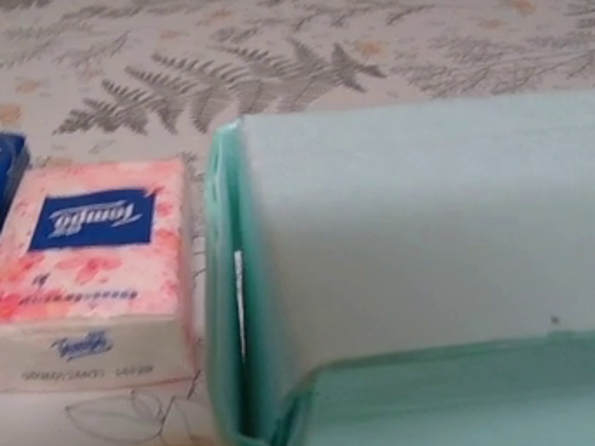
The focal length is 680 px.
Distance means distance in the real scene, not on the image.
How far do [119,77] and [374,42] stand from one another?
13.6cm

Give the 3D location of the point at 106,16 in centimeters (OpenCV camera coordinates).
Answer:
(-11.2, -12.1, 40.3)

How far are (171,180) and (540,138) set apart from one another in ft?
0.494

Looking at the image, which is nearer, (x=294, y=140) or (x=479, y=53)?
(x=294, y=140)

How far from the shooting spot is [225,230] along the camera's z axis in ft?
0.200

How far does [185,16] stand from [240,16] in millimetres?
33

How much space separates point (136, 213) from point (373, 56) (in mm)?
206

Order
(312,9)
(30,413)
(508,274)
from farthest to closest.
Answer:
1. (312,9)
2. (30,413)
3. (508,274)

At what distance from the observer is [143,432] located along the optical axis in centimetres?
16.1

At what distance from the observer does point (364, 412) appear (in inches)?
3.72

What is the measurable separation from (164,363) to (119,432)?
0.067ft

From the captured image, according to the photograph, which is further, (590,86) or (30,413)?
(590,86)

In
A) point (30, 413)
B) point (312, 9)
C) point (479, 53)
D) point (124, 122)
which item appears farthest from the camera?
point (312, 9)

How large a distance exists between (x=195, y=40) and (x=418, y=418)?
0.313 meters

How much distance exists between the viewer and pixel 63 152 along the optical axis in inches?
10.76

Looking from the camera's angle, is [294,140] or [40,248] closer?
[294,140]

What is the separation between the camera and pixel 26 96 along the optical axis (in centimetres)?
31.4

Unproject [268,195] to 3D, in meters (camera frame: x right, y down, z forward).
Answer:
(-0.003, -0.002, 0.061)

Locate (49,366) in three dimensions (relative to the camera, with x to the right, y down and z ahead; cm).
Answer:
(-6.2, 3.6, 16.3)

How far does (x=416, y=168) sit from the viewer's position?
0.064 metres

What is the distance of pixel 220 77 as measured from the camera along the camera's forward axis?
0.333m

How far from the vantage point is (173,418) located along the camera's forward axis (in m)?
0.165

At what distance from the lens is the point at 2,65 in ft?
1.129
